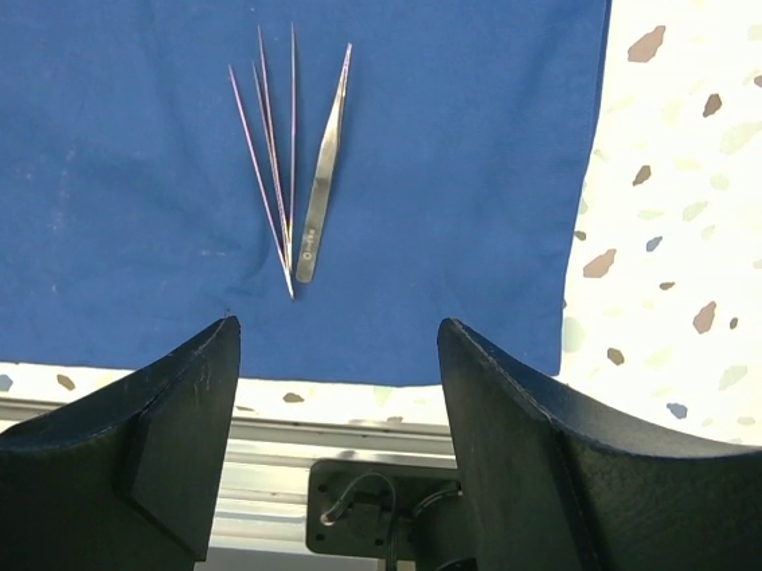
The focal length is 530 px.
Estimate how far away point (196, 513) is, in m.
0.104
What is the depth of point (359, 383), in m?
0.329
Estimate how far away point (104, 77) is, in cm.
27.8
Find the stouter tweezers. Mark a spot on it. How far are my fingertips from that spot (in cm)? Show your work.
Where the fingertips would meet: at (337, 328), depth ≈ 14.9 cm
Stouter tweezers: at (319, 203), depth ≈ 29.4 cm
Ahead = object depth - fingertip depth = 29.4 - 14.9 = 14.5 cm
Right of the fingertips ≈ -1.2 cm
Down from the fingertips ≈ -5.2 cm
Distance = √(ahead² + right² + down²) = √(14.5² + (-1.2)² + (-5.2)²) = 15.5 cm
